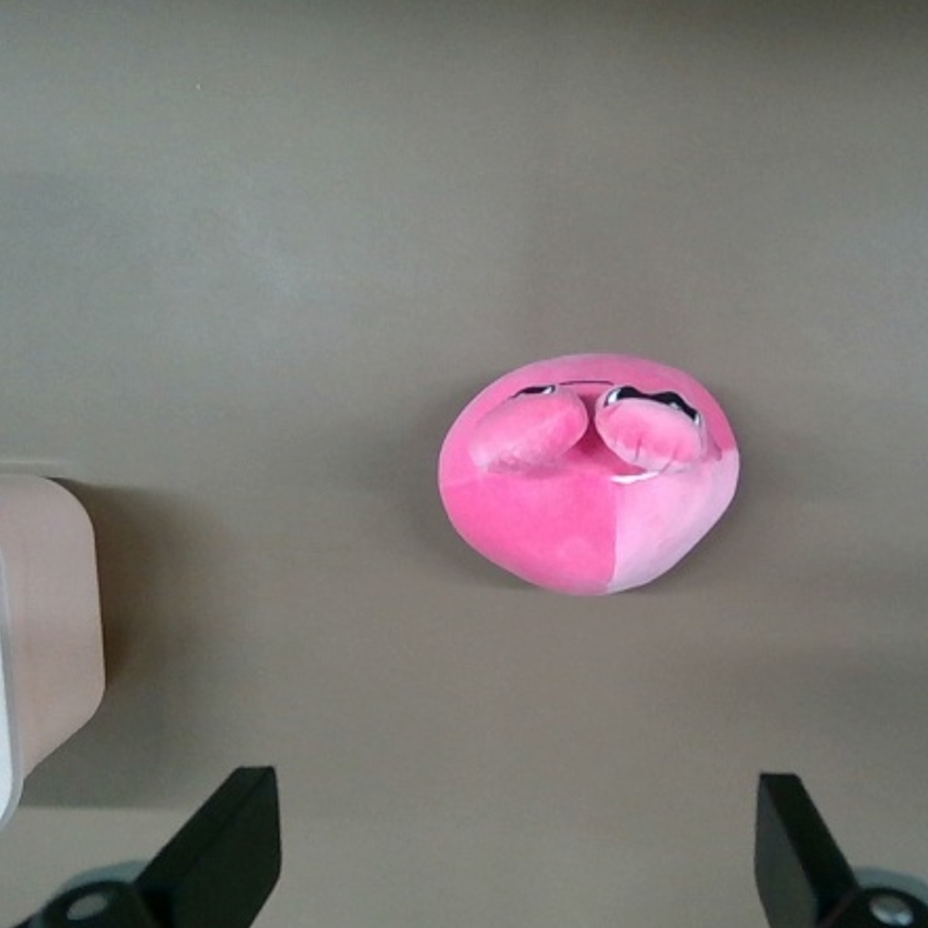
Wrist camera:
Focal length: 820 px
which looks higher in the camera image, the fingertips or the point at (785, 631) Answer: In the camera image, the point at (785, 631) appears higher than the fingertips.
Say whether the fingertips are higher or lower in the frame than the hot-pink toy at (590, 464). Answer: In the frame, the fingertips appear lower than the hot-pink toy at (590, 464).
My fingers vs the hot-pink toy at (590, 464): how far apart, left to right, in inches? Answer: 0.7 inches to the right, more or less.
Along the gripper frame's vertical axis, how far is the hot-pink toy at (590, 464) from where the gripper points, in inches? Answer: Move 1.8 inches up.
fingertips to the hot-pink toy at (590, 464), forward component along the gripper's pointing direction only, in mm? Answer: About 263 millimeters, forward only.
